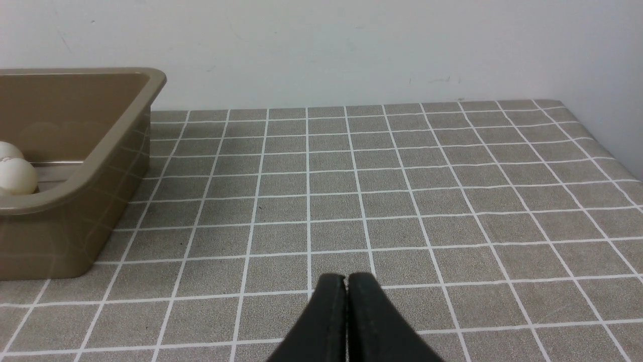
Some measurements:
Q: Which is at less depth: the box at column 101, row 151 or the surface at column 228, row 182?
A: the box at column 101, row 151
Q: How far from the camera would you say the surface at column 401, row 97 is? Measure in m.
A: about 0.590 m
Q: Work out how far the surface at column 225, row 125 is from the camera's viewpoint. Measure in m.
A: about 0.549 m
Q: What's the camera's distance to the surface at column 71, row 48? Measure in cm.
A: about 52.8 cm
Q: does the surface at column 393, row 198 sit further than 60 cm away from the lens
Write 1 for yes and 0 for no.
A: 0
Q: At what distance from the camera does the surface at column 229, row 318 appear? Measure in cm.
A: about 31.2 cm
